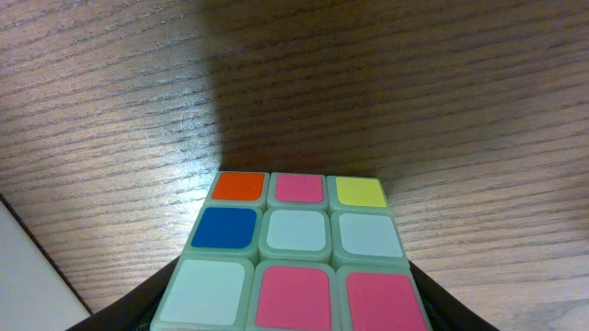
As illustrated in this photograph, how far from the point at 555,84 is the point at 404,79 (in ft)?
0.144

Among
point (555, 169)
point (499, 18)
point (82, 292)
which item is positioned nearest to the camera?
point (499, 18)

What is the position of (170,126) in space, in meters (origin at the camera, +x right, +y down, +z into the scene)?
(-0.040, -0.012, 0.097)

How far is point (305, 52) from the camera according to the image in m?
0.084

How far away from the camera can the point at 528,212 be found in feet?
0.363

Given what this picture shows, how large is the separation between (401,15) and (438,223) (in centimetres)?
7.8

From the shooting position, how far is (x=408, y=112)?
0.302 ft

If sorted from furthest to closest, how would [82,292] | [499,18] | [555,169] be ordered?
[82,292], [555,169], [499,18]

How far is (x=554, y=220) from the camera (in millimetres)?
112

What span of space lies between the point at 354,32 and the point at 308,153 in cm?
3.9

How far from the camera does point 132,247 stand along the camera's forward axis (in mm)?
128

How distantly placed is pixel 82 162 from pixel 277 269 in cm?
8.5

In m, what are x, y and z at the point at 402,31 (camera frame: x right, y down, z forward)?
(0.030, -0.036, 0.080)

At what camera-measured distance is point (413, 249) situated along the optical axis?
123 mm

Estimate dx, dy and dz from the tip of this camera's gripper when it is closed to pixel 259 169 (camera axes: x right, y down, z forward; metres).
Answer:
(-0.011, -0.033, 0.010)

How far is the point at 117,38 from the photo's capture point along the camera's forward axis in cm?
8.3

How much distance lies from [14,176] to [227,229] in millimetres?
93

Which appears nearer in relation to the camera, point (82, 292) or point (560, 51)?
point (560, 51)

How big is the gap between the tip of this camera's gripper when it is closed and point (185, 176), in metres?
0.050

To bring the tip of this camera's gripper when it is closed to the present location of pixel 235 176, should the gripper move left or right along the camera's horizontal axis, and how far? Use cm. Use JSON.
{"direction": "left", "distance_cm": 1.9}

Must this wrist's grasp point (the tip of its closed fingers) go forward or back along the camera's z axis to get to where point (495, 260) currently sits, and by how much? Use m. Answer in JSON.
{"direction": "forward", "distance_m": 0.030}

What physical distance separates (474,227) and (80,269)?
0.172 metres

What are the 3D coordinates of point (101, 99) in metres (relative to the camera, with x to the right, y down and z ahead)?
(-0.060, -0.020, 0.093)

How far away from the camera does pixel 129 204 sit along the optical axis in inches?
4.53

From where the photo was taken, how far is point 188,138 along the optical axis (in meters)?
0.099

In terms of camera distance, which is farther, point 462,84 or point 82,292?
point 82,292

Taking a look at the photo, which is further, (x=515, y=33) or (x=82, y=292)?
(x=82, y=292)
